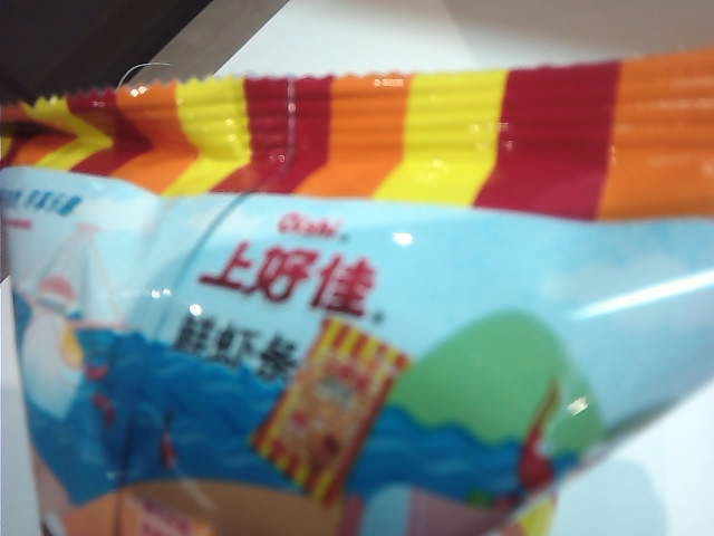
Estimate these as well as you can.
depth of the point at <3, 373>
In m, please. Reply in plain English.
Maybe 0.4 metres.

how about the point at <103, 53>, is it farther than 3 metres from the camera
Nope.

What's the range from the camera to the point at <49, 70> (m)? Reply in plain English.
Close to 2.1 metres.

